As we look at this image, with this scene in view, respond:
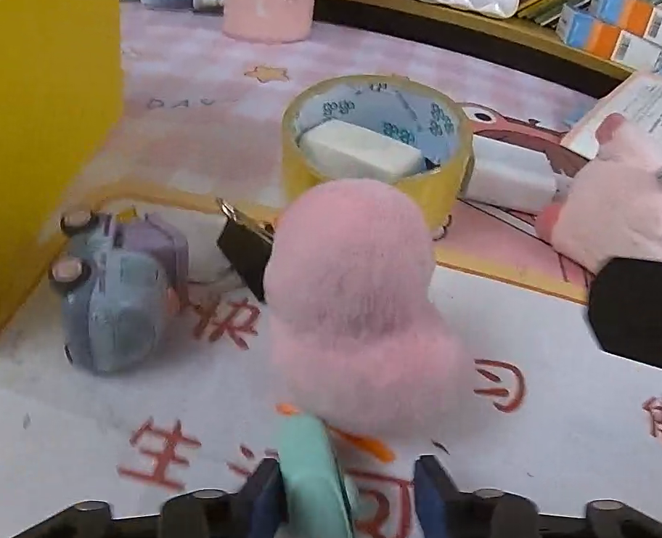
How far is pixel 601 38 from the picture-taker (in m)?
0.501

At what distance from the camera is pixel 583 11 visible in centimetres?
51.0

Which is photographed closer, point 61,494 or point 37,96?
point 61,494

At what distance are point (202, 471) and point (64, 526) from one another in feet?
0.277

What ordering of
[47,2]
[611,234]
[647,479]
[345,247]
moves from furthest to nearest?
[611,234] > [47,2] > [647,479] > [345,247]

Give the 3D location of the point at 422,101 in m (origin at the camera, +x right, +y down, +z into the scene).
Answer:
(0.046, -0.088, 0.269)

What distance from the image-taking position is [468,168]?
11.66 inches

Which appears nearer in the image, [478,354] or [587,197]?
[478,354]

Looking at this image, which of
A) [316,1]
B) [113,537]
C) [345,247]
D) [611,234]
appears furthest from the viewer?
[316,1]

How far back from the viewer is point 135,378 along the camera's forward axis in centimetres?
18.7

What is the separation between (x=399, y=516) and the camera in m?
0.159

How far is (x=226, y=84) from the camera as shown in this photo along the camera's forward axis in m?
0.390

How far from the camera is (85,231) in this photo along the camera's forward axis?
0.600 feet

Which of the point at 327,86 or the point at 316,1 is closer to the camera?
the point at 327,86

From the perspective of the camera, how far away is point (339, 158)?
0.248m

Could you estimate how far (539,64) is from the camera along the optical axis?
53.6cm

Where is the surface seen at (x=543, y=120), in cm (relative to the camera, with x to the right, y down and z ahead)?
(17.8, -13.1, 42.6)

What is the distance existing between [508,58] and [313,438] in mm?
521

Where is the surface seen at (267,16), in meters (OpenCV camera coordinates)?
(-0.059, -0.232, 0.454)

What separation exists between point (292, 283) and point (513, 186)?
0.633 feet

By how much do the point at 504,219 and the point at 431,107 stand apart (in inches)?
3.05

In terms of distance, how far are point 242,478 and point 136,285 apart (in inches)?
2.86

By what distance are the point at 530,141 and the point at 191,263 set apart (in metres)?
0.276
